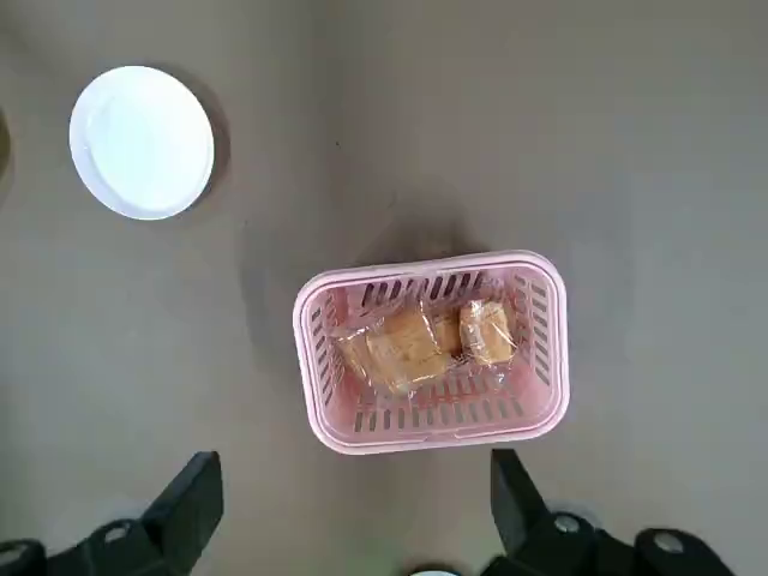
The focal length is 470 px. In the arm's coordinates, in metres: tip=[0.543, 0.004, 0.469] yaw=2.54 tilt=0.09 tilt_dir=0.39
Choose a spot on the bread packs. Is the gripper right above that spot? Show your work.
Bread packs: pixel (414, 342)
Going straight down, the gripper lands at: (396, 265)
Gap right in the picture ≈ 0.021 m
Gap up in the picture ≈ -0.067 m
Picture right, in the arm's axes = (cos(yaw), sin(yaw)) = (cos(2.54), sin(2.54)) = (-0.824, 0.566)
Picture up, in the arm's axes = (-sin(yaw), cos(yaw)) = (-0.566, -0.824)
Move = gap right · picture right + gap up · picture up = 0.021 · (-0.824, 0.566) + (-0.067) · (-0.566, -0.824) = (0.021, 0.067) m
Goal = tip + move = (0.543, 0.004) + (0.021, 0.067) = (0.564, 0.071) m
Length of the move = √(0.021² + 0.067²) = 0.070 m
Lined up (within 0.02 m)? 0.070 ≥ 0.02, so no
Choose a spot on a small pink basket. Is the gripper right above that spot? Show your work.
Small pink basket: pixel (427, 426)
Going straight down, the gripper lands at: (396, 265)
Gap right in the picture ≈ 0.035 m
Gap up in the picture ≈ -0.154 m
Picture right, in the arm's axes = (cos(yaw), sin(yaw)) = (cos(2.54), sin(2.54)) = (-0.824, 0.566)
Picture up, in the arm's axes = (-sin(yaw), cos(yaw)) = (-0.566, -0.824)
Move = gap right · picture right + gap up · picture up = 0.035 · (-0.824, 0.566) + (-0.154) · (-0.566, -0.824) = (0.058, 0.147) m
Goal = tip + move = (0.543, 0.004) + (0.058, 0.147) = (0.601, 0.151) m
Length of the move = √(0.058² + 0.147²) = 0.158 m
Lined up (within 0.02 m)? 0.158 ≥ 0.02, so no
